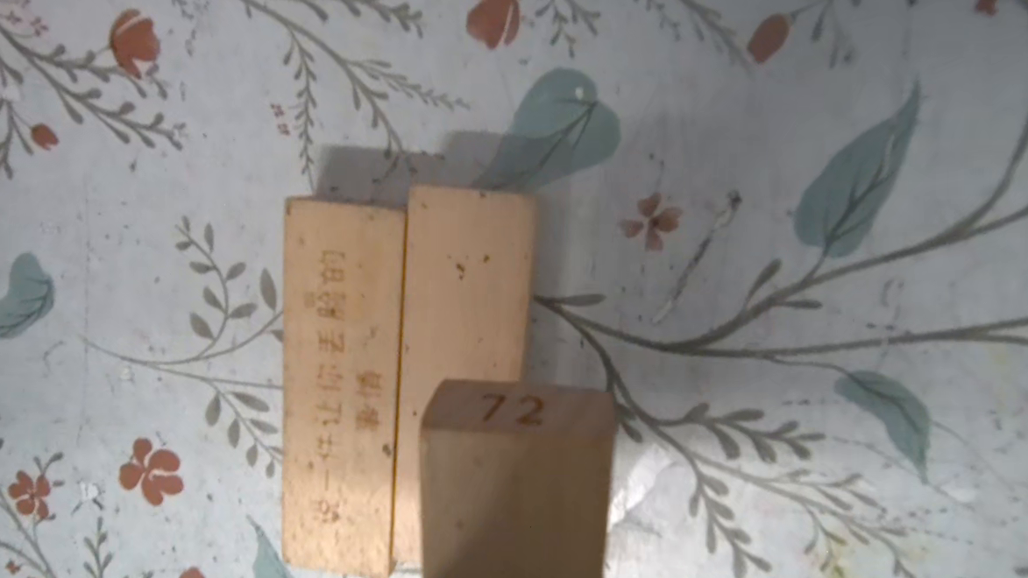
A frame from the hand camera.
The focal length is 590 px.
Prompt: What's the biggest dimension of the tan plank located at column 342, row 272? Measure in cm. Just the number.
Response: 7.4

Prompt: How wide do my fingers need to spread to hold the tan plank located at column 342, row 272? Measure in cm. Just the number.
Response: 2.4

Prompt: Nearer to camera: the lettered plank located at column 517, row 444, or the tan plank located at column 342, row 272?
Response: lettered plank

